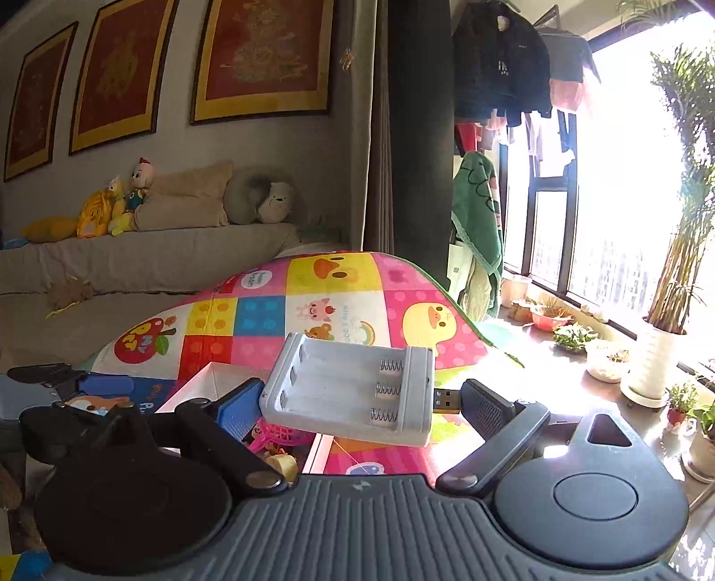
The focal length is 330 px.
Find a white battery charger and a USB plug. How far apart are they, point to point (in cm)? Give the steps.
White battery charger: at (353, 389), depth ≈ 12.9 cm
USB plug: at (447, 400), depth ≈ 12.5 cm
Offset in the image plane ≈ 3.7 cm
Depth offset = 12.9 - 12.5 = 0.4 cm
Straight-line distance = sqrt(offset in the image plane^2 + depth offset^2) = sqrt(3.7^2 + 0.4^2) = 3.7 cm
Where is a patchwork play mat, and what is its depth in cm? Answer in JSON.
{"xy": [340, 286], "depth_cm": 69.7}
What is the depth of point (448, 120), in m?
1.09
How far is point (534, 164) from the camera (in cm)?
279.3
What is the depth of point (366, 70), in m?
0.83
